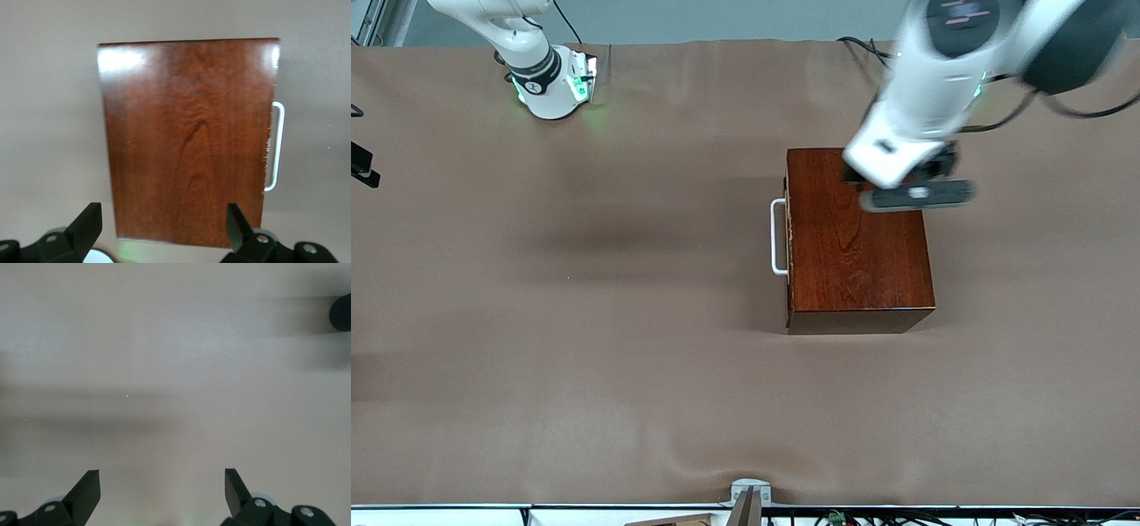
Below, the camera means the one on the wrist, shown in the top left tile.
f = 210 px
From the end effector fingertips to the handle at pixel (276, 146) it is 44.9 cm.
